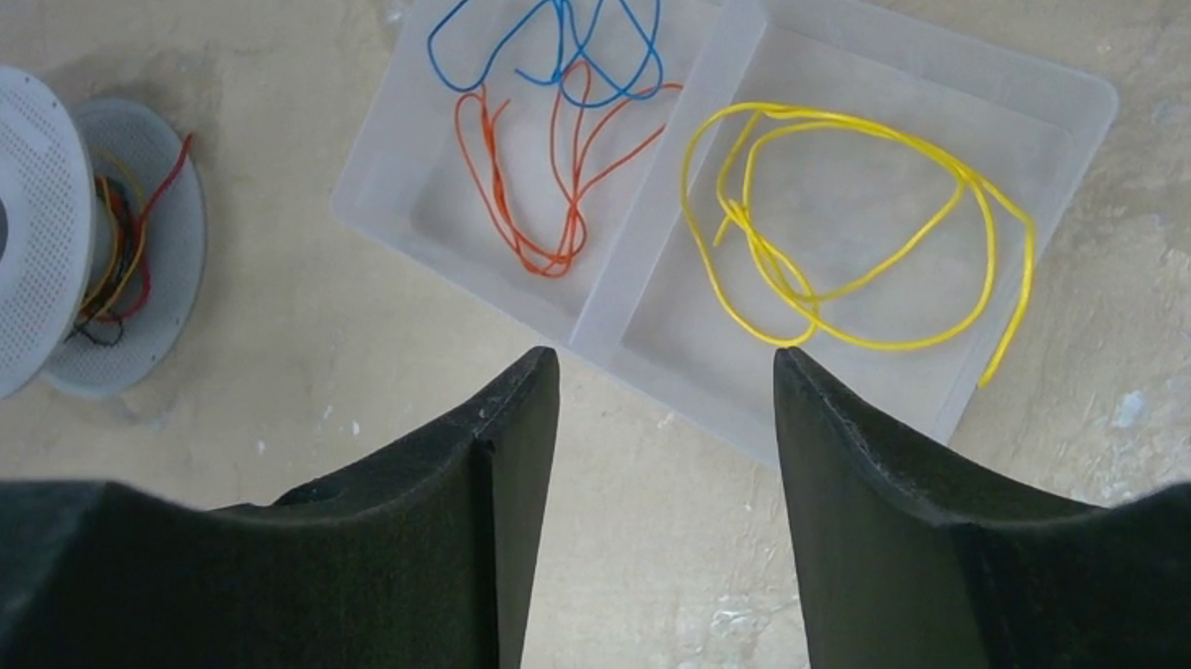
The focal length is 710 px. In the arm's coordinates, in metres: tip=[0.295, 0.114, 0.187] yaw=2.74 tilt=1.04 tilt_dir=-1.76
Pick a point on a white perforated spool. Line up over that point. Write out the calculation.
White perforated spool: at (26, 162)
Spot straight below the gripper: (805, 364)
Error right in the picture ~ -0.422 m
Error up in the picture ~ 0.115 m
Picture right, in the arm's axes = (cos(yaw), sin(yaw)) = (cos(2.74), sin(2.74)) = (-0.920, 0.391)
Picture up, in the arm's axes = (-sin(yaw), cos(yaw)) = (-0.391, -0.920)
Move = error right * picture right + error up * picture up = -0.422 * (-0.920, 0.391) + 0.115 * (-0.391, -0.920) = (0.343, -0.271) m
Goal = tip + move = (0.295, 0.114) + (0.343, -0.271) = (0.638, -0.157) m
Distance to move = sqrt(0.343**2 + (-0.271)**2) = 0.437 m
Lined up to begin with (within 0.02 m)? 0.437 >= 0.02, so no
